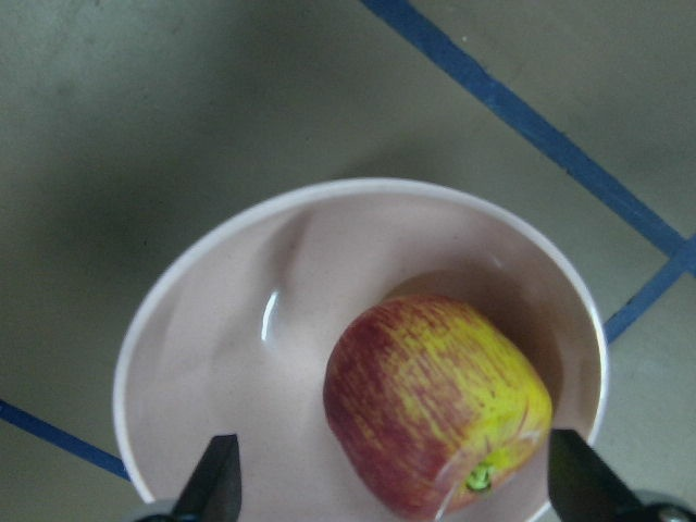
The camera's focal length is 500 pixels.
<question>I'm trying to tell which is farther from the camera, the apple at (435,402) or the pink bowl at (216,359). Answer in JSON.</question>
<answer>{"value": "pink bowl"}</answer>
<question>Need depth of the spot at pixel (164,298) from the camera. [mm] Answer in JSON.</question>
<answer>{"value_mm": 173}</answer>
<question>Would you say the spot at pixel (13,265) sits under 100 mm away from the camera? Answer in JSON.</question>
<answer>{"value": false}</answer>
<question>What is the depth separation between the spot at pixel (405,344) and the spot at pixel (258,206), the farther of the two, in mm? Answer in JSON.</question>
<answer>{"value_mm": 30}</answer>
<question>Tell me the distance from the camera to the spot at pixel (463,188). [mm] Answer in JSON.</question>
<answer>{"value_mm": 203}</answer>
<question>Is the spot at pixel (595,227) nearer than 130 mm to the camera or not? Answer in JSON.</question>
<answer>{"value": false}</answer>
<question>At what distance from the camera does the spot at pixel (668,56) appear, in mm? Answer in JSON.</question>
<answer>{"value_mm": 188}</answer>
